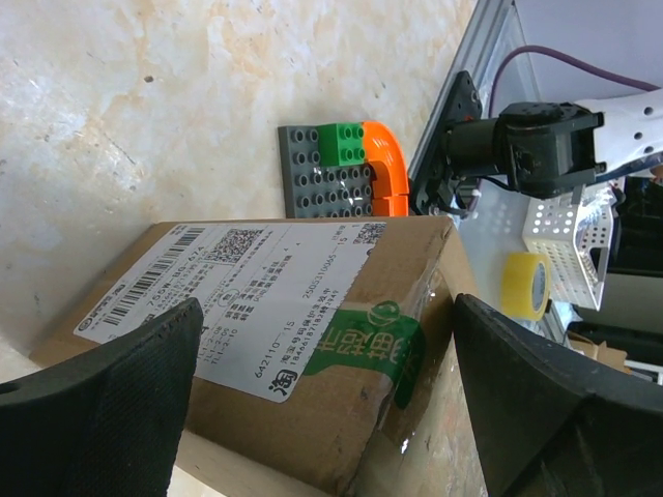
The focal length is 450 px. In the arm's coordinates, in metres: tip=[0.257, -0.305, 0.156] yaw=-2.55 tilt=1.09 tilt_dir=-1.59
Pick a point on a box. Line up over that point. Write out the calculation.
Box: pixel (325, 294)
Where the gripper would land: (328, 306)
Error right in the picture ≈ 0.000 m
Error up in the picture ≈ 0.004 m
Picture right, in the arm's axes = (cos(yaw), sin(yaw)) = (cos(-2.55), sin(-2.55)) = (-0.830, -0.558)
Picture up, in the arm's axes = (-sin(yaw), cos(yaw)) = (0.558, -0.830)
Move = error right × picture right + error up × picture up = 0.000 × (-0.830, -0.558) + 0.004 × (0.558, -0.830) = (0.002, -0.003) m
Goal = tip + move = (0.257, -0.305) + (0.002, -0.003) = (0.259, -0.308) m
Distance to move = √(0.002² + (-0.003)²) = 0.004 m
Lined up before the move (within 0.02 m)? 0.004 < 0.02, so yes
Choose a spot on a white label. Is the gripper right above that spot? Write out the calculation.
White label: pixel (267, 274)
Where the gripper would land: (328, 306)
Error right in the picture ≈ 0.002 m
Error up in the picture ≈ 0.008 m
Picture right, in the arm's axes = (cos(yaw), sin(yaw)) = (cos(-2.55), sin(-2.55)) = (-0.830, -0.558)
Picture up, in the arm's axes = (-sin(yaw), cos(yaw)) = (0.558, -0.830)
Move = error right × picture right + error up × picture up = 0.002 × (-0.830, -0.558) + 0.008 × (0.558, -0.830) = (0.003, -0.008) m
Goal = tip + move = (0.257, -0.305) + (0.003, -0.008) = (0.260, -0.313) m
Distance to move = √(0.003² + (-0.008)²) = 0.009 m
Lined up (within 0.02 m)? 0.009 < 0.02, so yes
